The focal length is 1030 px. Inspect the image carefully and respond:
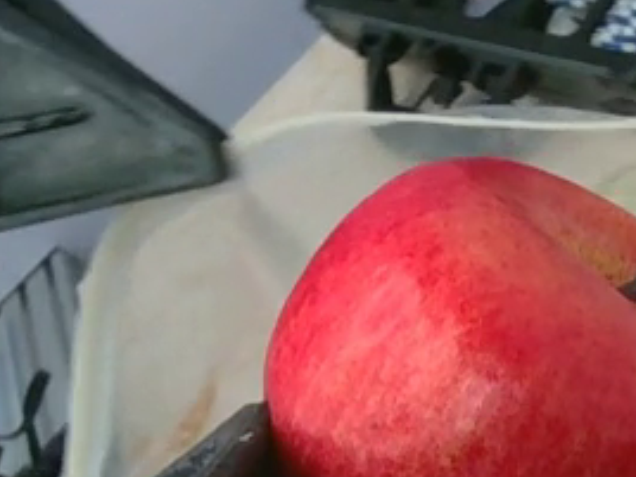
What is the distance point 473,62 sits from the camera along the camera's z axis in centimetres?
57.3

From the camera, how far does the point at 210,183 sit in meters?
0.271

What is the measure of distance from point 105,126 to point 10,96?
2.4cm

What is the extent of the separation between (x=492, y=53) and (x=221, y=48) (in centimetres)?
32.8

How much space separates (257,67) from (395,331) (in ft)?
2.437

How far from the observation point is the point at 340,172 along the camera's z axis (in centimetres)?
26.4

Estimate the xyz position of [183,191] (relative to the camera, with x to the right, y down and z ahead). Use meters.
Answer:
(-0.031, -0.011, 0.269)

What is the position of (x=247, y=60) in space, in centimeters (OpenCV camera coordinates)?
(-4.9, -13.8, 84.4)

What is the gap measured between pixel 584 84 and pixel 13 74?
0.308 meters

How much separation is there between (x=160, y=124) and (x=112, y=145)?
0.014 m

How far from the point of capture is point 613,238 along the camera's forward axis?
140 millimetres

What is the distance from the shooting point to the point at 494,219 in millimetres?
132

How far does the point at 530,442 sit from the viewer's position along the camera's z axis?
11.3 cm

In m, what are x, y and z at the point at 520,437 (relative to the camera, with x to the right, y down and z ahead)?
(0.023, 0.022, 0.113)

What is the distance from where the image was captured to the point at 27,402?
70.4 cm

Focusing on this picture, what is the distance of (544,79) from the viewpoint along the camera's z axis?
21.02 inches

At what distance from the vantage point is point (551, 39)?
520 millimetres
